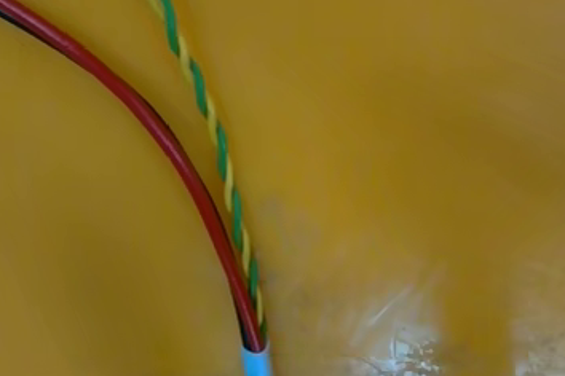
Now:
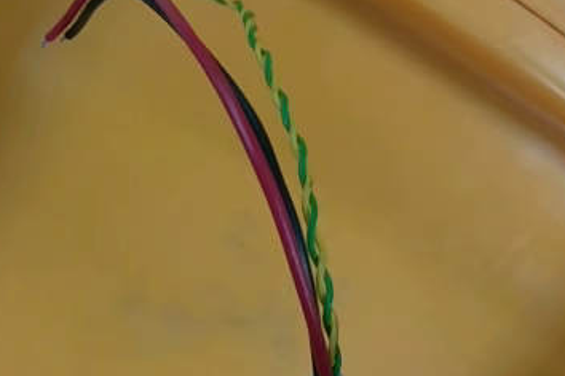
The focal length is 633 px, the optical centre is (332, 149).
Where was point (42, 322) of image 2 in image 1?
out of view
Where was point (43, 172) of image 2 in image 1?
out of view
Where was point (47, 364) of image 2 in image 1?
out of view
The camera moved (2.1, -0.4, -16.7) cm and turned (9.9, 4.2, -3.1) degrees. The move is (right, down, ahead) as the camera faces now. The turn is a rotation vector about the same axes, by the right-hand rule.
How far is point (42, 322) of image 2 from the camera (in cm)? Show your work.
In image 1: out of view, so can't triangulate
Estimated depth ≈ 26.4 cm
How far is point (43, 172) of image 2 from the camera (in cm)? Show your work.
In image 1: out of view, so can't triangulate
Estimated depth ≈ 24.8 cm
